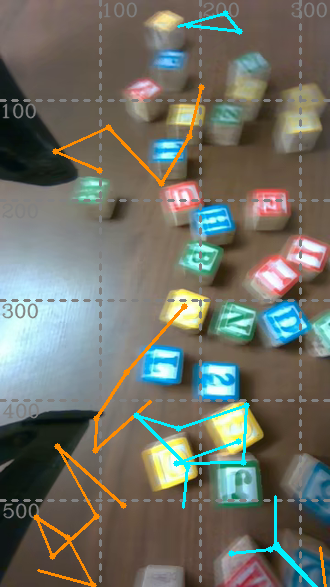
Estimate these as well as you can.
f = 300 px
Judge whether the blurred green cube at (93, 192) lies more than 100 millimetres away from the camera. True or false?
True.

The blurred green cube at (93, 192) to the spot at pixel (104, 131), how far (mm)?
About 116 millimetres.

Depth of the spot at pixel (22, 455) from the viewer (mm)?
Maybe 72 millimetres.

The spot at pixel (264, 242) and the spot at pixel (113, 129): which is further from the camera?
The spot at pixel (113, 129) is further away.

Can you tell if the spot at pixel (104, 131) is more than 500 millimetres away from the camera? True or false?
False.

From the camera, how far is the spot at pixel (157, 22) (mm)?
Close to 384 millimetres.

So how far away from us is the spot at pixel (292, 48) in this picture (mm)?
It's roughly 393 millimetres from the lens.

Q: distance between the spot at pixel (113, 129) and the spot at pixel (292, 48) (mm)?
My estimate is 266 millimetres.

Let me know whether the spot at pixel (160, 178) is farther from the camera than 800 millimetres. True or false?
False.

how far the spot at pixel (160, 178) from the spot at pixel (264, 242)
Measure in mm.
roughly 138 millimetres

